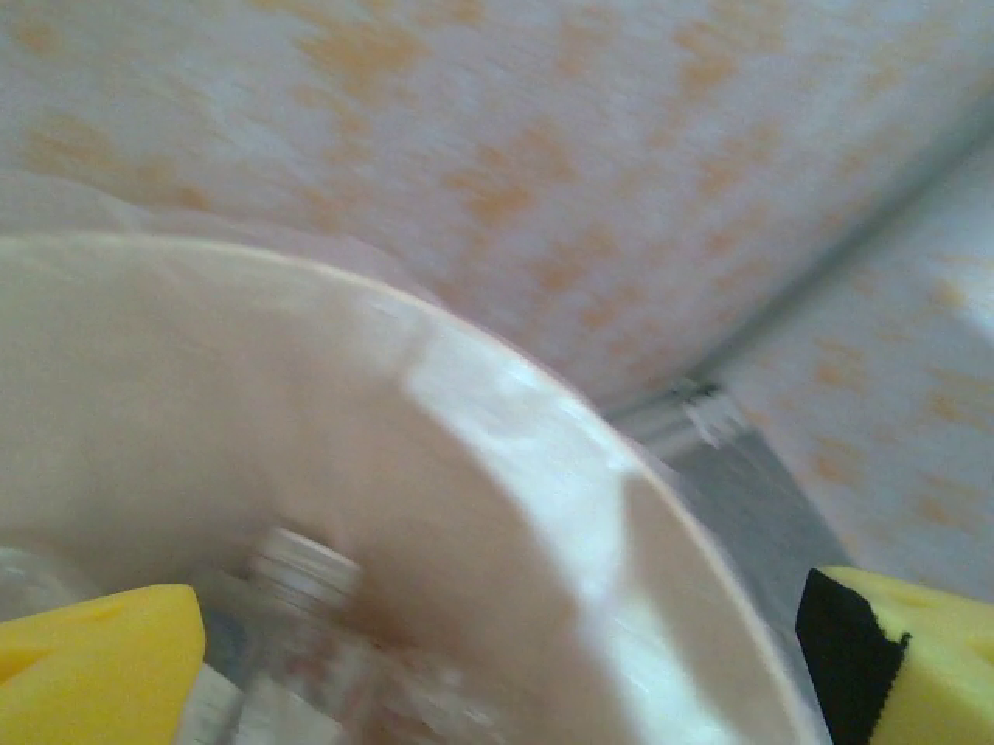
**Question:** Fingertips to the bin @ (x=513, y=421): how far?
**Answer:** roughly 8.3cm

